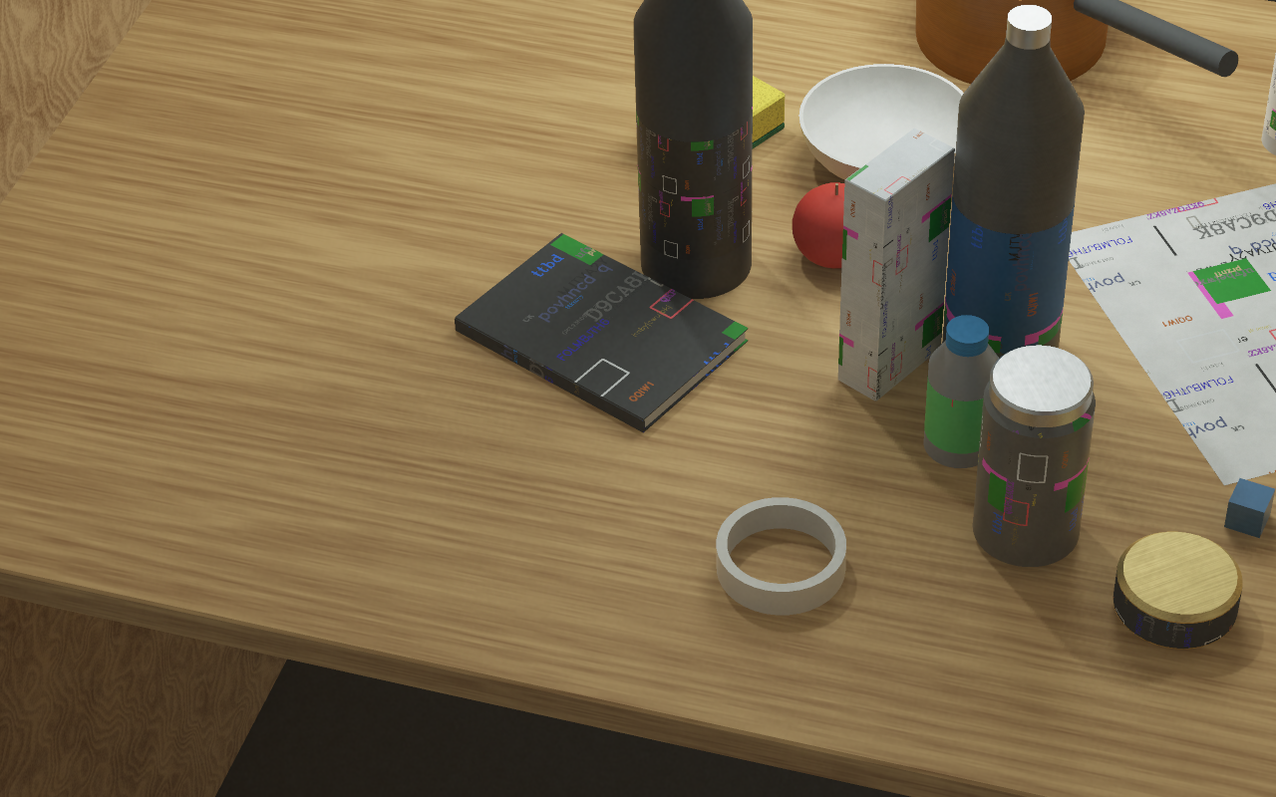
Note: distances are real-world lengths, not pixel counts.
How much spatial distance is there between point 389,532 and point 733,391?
28.8 centimetres

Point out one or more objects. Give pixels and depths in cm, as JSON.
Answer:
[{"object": "bowl", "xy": [875, 113], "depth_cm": 227.8}]

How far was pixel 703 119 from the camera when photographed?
2010 millimetres

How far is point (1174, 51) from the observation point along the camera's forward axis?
2.177 metres

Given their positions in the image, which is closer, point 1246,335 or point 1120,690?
point 1120,690

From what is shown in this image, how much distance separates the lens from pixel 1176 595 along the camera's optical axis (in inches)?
72.61

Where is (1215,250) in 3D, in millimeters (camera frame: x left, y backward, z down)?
(-457, -2157, -117)

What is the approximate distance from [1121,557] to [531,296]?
0.517 m

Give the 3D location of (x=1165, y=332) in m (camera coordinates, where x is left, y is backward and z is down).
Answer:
(-0.405, -2.089, -0.051)

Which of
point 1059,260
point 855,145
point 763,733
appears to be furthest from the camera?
point 855,145

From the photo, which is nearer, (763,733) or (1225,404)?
(763,733)

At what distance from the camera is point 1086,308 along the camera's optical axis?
211.1cm

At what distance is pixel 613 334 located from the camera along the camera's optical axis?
2.083m

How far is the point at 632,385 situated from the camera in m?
2.041

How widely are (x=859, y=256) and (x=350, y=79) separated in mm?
591

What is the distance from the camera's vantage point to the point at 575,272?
7.010 feet

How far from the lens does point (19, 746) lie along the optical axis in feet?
8.091

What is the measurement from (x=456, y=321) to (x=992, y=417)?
18.48 inches
